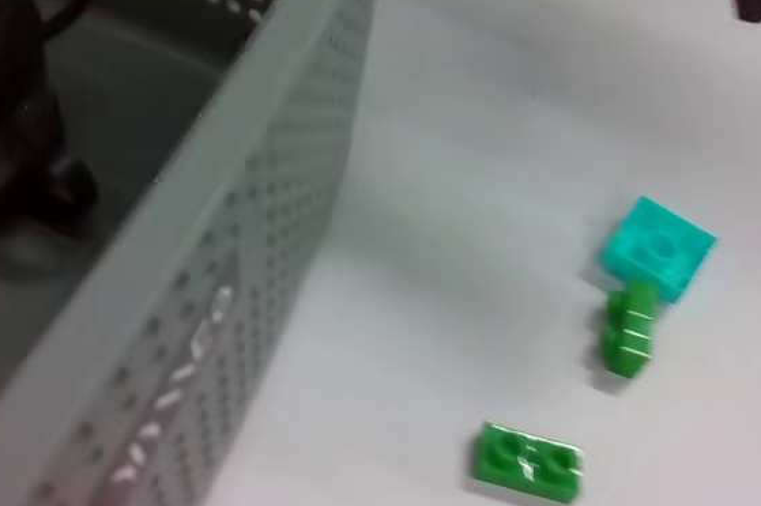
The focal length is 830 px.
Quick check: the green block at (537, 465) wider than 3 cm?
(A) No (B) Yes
(A) No

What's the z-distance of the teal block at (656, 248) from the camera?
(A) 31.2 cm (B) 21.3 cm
(A) 31.2 cm

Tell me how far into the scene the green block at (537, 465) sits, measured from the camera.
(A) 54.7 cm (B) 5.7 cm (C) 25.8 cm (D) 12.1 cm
(C) 25.8 cm

